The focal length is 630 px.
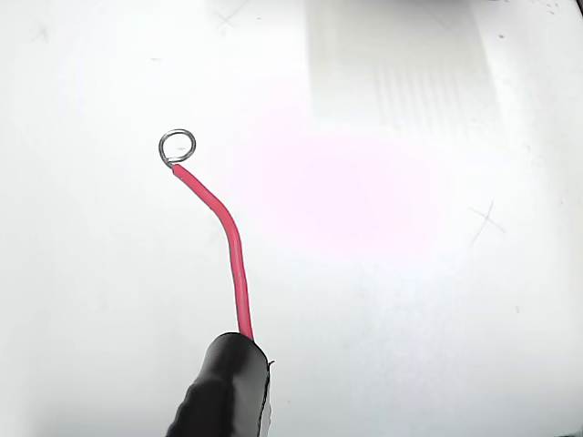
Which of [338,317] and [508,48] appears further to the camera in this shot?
[508,48]

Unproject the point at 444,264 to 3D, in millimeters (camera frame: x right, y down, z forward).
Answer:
(56, 18, 254)

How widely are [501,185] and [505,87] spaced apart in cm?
5.8

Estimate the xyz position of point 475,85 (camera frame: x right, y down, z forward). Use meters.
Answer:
(0.082, -0.067, 0.296)

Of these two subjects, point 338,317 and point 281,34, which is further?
point 281,34

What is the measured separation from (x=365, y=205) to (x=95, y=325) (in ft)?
0.41

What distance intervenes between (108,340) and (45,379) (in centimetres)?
3.4

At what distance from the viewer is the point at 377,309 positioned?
24.5 centimetres

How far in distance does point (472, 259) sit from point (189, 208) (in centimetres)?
12.1

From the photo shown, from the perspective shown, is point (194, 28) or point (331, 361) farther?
point (194, 28)

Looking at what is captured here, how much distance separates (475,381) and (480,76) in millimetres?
153

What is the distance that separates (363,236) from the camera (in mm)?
259

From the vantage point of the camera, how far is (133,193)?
0.27 meters

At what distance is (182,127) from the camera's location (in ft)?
0.93

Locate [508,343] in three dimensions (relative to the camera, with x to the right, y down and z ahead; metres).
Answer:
(0.081, 0.050, 0.238)

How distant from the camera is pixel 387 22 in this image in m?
0.31

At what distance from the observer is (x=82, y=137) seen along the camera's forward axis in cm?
28.2

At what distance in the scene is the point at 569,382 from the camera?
0.23 m

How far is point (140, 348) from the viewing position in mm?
238

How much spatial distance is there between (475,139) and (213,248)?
12.9cm

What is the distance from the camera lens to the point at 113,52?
1.004 feet
